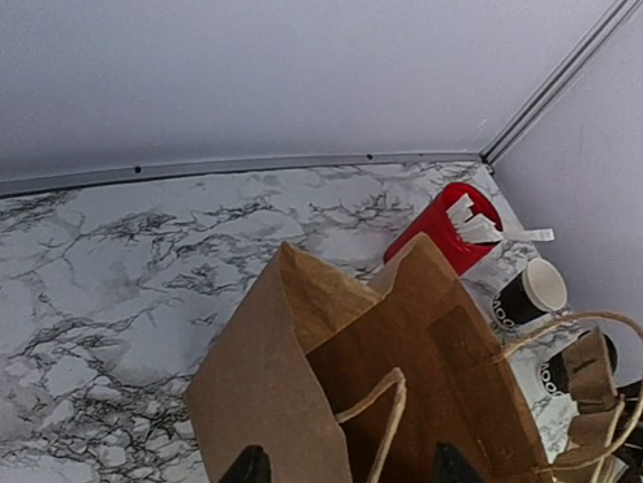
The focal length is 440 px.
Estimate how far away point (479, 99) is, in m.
0.791
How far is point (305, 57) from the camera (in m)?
0.545
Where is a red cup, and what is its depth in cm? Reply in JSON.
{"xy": [437, 223], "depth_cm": 54.9}
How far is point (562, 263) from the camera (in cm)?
87.5
